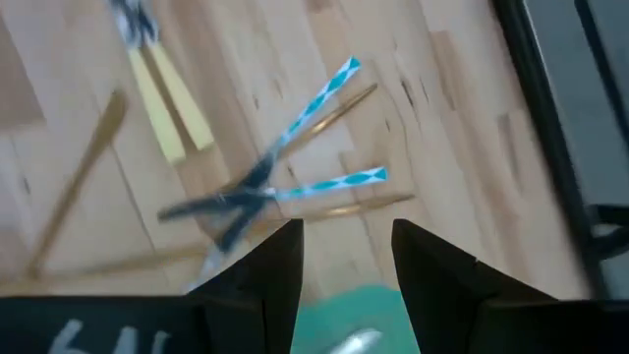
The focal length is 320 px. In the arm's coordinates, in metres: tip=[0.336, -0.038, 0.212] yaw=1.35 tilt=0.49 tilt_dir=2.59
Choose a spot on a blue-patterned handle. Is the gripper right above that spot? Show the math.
Blue-patterned handle: at (371, 176)
Where the gripper would land: (292, 218)
Offset right in the image ≈ 0.087 m
Offset up in the image ≈ 0.045 m
Image right, in the arm's axes = (cos(yaw), sin(yaw)) = (cos(1.35), sin(1.35)) = (0.219, 0.976)
Image up, in the arm's axes = (-sin(yaw), cos(yaw)) = (-0.976, 0.219)
Move = offset right × image right + offset up × image up = 0.087 × (0.219, 0.976) + 0.045 × (-0.976, 0.219) = (-0.025, 0.095) m
Goal = tip + move = (0.336, -0.038) + (-0.025, 0.095) = (0.311, 0.057) m
Distance to move = √((-0.025)² + 0.095²) = 0.098 m
Lined up (within 0.02 m)? 0.098 ≥ 0.02, so no
